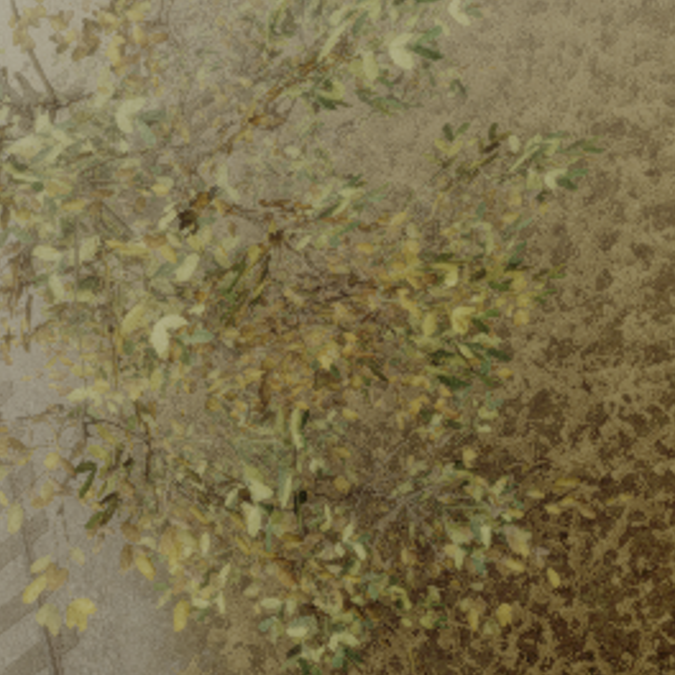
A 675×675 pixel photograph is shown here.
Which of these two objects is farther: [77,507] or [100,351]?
[77,507]

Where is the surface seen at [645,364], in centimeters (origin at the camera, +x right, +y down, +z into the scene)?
(389, 25, 1126)

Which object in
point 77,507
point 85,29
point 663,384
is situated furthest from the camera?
point 77,507

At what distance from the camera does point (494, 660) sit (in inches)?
425

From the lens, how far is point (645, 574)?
1056cm

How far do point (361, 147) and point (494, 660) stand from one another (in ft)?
28.1

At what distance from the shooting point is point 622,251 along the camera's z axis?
11623mm

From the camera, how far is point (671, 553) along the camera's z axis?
10.4m

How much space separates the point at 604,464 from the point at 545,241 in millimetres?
3202

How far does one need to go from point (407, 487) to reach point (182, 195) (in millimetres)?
6093

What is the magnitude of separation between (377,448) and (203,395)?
131 inches

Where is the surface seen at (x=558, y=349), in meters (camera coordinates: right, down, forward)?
(2.98, 0.07, 11.93)

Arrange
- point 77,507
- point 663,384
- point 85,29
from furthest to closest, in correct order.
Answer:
point 77,507, point 663,384, point 85,29

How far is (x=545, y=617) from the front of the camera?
10.9m

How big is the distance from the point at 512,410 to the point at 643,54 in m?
5.90

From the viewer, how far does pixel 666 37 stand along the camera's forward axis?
41.9ft

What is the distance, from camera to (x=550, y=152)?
6960mm

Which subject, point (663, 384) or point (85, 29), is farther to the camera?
point (663, 384)

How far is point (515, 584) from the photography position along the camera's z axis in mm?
11175

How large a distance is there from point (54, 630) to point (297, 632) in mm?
3728

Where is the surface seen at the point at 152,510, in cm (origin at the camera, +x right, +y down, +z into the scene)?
(-222, 195, 960)

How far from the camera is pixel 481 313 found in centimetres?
578

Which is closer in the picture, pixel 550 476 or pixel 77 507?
pixel 550 476
